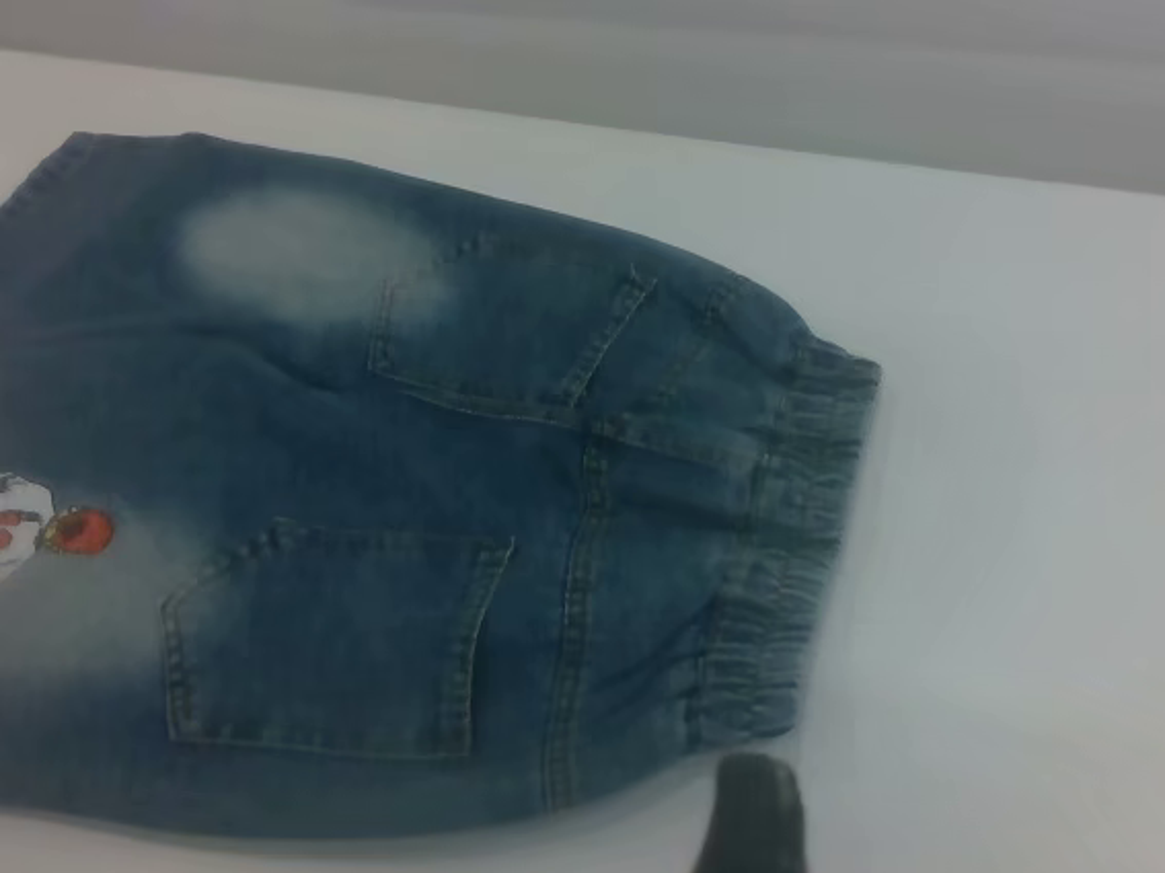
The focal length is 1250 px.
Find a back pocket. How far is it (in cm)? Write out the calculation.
Location: (325, 641)
Endpoints: (165, 625), (473, 650)
Size in the image = sqrt((473 - 165)^2 + (650 - 625)^2) = 309 px
Physical size: about 12.6 cm
Depth = focal length * physical size / size in the image = 1250 * 12.6 / 309 = 51.0 cm
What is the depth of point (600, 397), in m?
0.577
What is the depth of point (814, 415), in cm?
59.1
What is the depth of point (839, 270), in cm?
68.5
